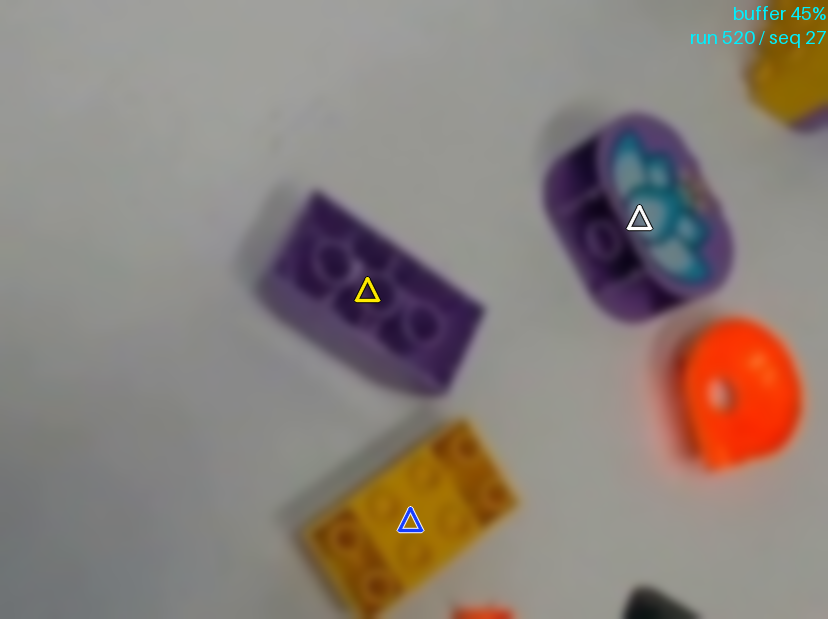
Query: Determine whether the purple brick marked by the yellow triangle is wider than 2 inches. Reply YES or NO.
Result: NO
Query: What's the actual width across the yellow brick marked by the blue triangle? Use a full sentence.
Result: The real width of the yellow brick marked by the blue triangle is roughly 1.3 inches.
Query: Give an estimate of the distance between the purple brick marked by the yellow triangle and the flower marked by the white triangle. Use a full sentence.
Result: The straight-line distance between the purple brick marked by the yellow triangle and the flower marked by the white triangle is 3.6 inches.
